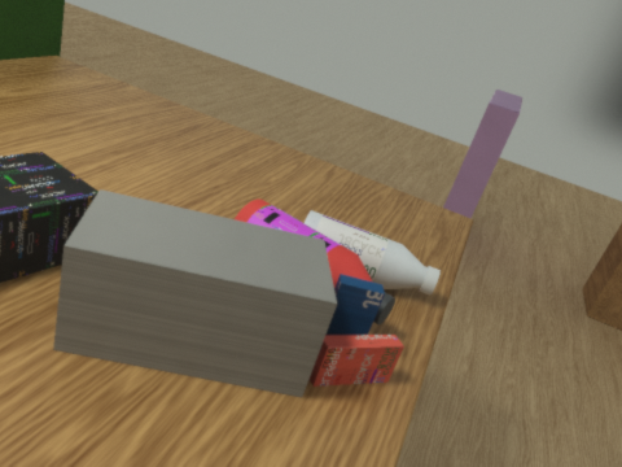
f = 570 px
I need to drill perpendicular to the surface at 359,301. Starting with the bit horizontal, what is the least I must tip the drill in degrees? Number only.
0
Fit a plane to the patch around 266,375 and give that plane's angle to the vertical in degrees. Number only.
0
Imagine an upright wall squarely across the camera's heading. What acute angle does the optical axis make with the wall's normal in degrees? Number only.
25
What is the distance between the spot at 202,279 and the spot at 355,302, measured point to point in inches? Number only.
6.2
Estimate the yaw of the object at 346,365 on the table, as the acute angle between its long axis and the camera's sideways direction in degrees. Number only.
23
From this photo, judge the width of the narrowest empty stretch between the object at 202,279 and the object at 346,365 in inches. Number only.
0.2
